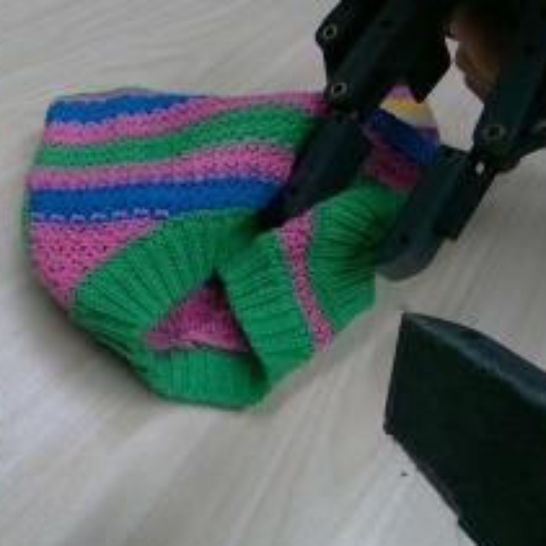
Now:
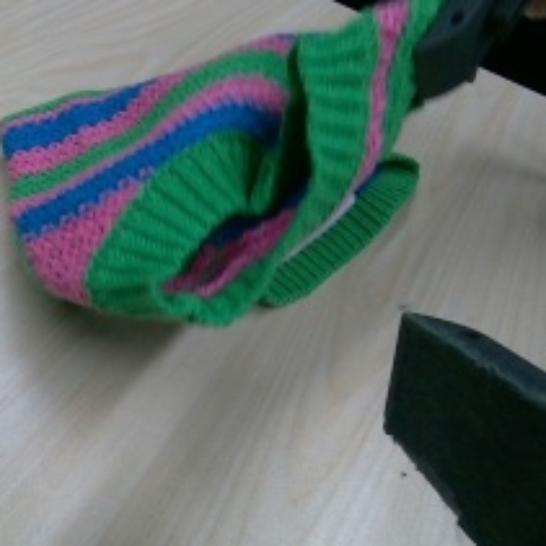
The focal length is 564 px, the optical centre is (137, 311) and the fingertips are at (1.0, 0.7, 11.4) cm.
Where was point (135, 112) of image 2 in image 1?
[174, 118]
